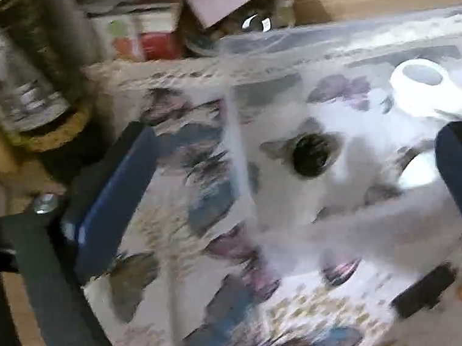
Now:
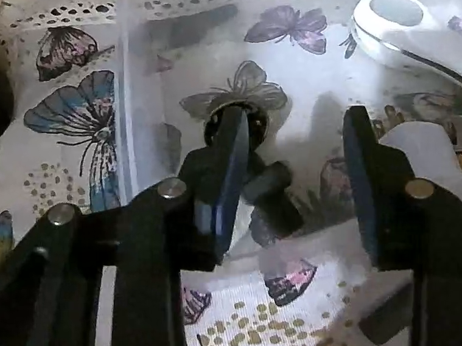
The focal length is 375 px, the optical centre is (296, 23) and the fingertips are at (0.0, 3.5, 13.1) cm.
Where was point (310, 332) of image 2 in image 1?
[352, 308]
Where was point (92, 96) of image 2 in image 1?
[189, 140]
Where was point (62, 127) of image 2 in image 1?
[165, 162]
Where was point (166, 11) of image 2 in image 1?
[246, 78]
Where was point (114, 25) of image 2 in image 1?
[205, 88]
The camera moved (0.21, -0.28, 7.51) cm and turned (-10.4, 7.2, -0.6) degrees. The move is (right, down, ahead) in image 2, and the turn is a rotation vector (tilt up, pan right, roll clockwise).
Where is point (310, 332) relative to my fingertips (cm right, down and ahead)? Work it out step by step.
In image 1: (352, 308)
Lens distortion: significant, but it mostly cancels in the depth
Without the rotation = (352, 308) rotated by (10.4, -7.2, 0.6) degrees = (299, 211)
Disparity in y = 211 - 332 = -121 px
Pixels from centre = 211 - 23 = 188 px
Depth = (focal length * move down - pixels from centre * move ahead) / disparity = (375 * (-0.28) - 188 * 7.51) / (-121) = (-105 - 1411.88) / (-121) = -1516.88 / (-121) = 12.5 cm
Right of the camera: about 0.6 cm
Down from the camera: about 13.9 cm
From the fingertips = (right, down, depth) - fingertips = (0.6, 13.9, 12.5) - (0.0, 3.5, 13.1) = (0.6, 10.4, -0.6) cm
Between the fingers? no
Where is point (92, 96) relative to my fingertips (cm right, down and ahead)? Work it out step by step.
In image 1: (189, 140)
Lens distortion: too large to triangulate
Estimated depth: about 19.0 cm
Right of the camera: about -11.8 cm
Down from the camera: about 4.2 cm
From the fingertips = (right, down, depth) - fingertips = (-11.8, 4.2, 19.0) - (0.0, 3.5, 13.1) = (-11.8, 0.7, 5.9) cm
Between the fingers? no
